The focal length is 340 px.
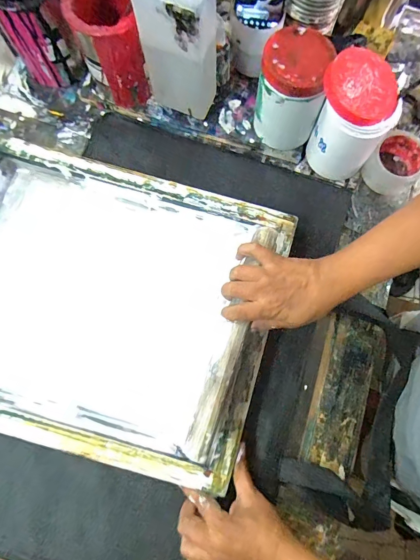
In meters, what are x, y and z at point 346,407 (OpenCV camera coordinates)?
(0.212, 0.197, 0.512)

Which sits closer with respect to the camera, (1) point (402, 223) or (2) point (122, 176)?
(1) point (402, 223)

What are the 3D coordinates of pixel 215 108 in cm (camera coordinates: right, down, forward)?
(1.2, -30.5, 61.6)

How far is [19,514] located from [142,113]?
65.4 centimetres

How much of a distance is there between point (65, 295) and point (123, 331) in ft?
0.379

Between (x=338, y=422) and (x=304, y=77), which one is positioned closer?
(x=304, y=77)

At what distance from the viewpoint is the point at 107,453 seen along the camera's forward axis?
1.516 feet

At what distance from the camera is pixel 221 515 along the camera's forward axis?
0.415m

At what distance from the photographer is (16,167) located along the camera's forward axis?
597 mm

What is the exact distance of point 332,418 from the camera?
50.7 centimetres

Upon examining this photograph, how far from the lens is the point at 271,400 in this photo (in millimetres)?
513

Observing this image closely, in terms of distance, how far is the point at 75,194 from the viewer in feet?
1.972

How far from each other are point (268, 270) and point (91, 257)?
0.327m

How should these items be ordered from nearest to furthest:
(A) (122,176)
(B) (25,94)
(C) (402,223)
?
(C) (402,223) → (A) (122,176) → (B) (25,94)

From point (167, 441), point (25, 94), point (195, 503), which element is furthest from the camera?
point (25, 94)

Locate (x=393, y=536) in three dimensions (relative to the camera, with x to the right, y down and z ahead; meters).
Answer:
(0.254, 0.355, 0.450)

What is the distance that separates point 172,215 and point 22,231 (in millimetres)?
255

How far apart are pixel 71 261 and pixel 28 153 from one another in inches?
7.05

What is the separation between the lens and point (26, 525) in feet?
1.628

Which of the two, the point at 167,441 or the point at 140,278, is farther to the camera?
the point at 140,278

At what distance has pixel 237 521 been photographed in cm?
41.0

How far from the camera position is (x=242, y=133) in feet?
1.969

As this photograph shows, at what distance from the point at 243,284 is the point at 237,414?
0.182 metres
